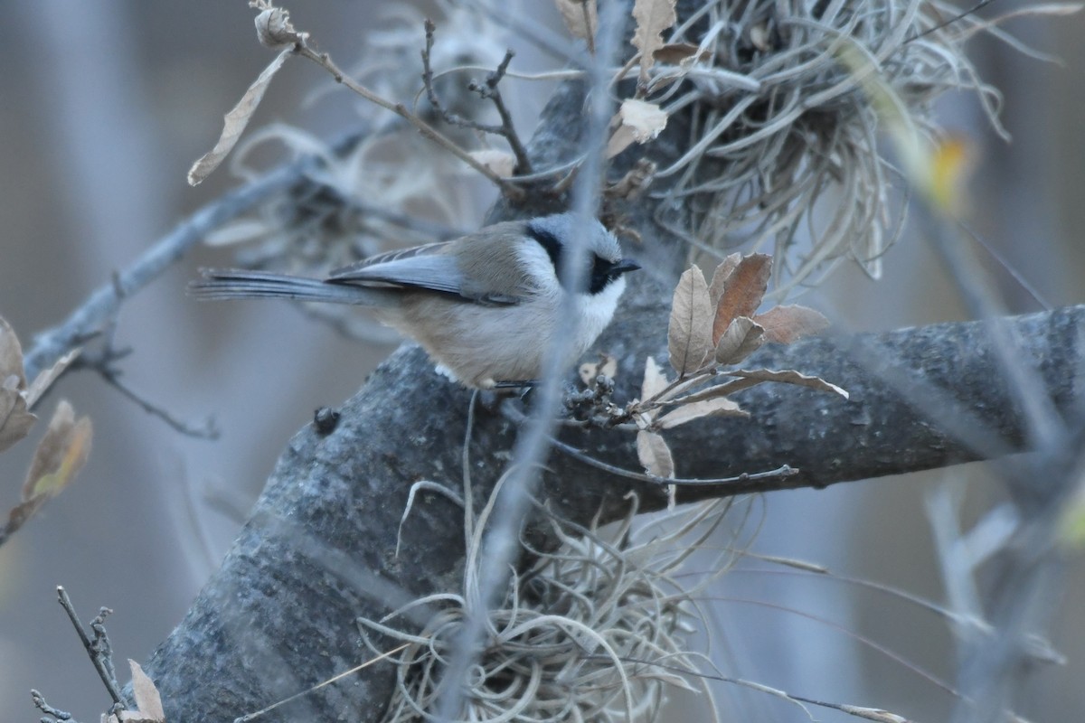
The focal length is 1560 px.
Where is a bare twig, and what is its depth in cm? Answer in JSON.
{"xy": [409, 118], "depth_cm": 34.4}
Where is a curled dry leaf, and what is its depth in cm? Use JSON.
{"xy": [235, 121], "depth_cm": 32.9}
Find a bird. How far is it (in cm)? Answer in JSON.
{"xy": [468, 294], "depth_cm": 41.8}
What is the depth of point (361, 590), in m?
0.346
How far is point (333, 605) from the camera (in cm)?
34.6
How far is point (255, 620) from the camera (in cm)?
34.3
